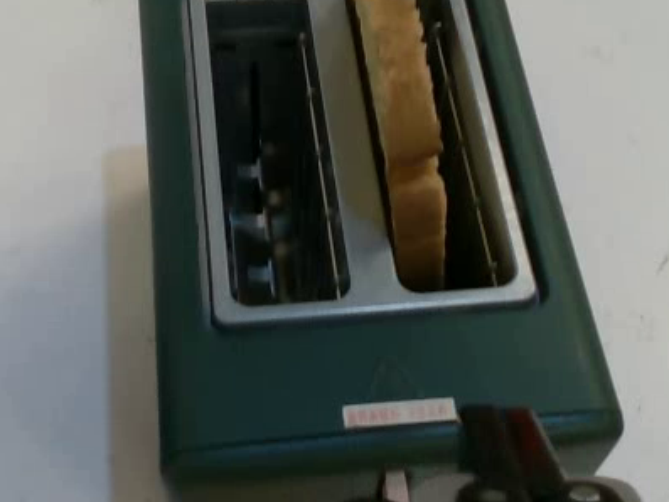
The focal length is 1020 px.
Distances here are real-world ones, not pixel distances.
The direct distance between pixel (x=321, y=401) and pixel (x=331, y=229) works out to 6.7 cm.
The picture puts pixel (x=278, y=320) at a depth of 28.0 cm.
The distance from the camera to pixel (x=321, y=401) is 26.8 cm.
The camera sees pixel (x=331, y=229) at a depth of 31.7 cm.
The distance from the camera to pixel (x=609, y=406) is 27.5 cm.
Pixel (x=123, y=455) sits 42.3 cm from the camera.
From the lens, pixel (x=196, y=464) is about 26.1 cm away.
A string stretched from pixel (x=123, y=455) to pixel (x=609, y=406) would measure 22.4 cm.
